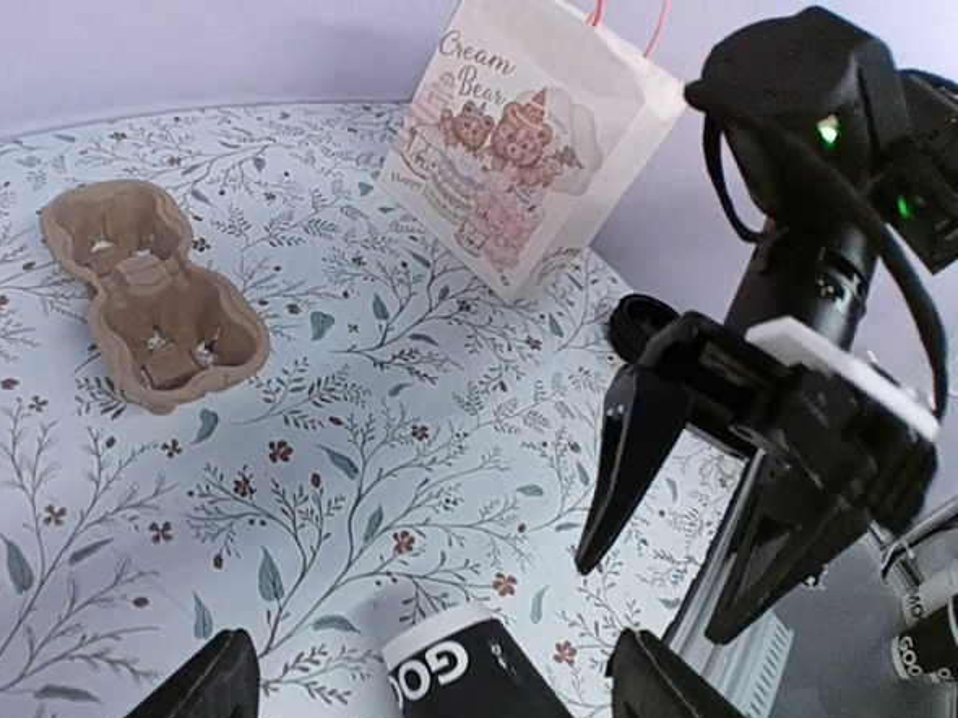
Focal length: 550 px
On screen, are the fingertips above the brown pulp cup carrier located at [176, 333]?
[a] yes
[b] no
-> b
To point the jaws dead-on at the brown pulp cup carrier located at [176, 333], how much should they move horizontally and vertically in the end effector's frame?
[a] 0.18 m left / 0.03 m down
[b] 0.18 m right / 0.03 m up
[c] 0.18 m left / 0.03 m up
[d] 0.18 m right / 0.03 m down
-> a
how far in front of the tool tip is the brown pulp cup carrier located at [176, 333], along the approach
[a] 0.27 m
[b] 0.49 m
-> a
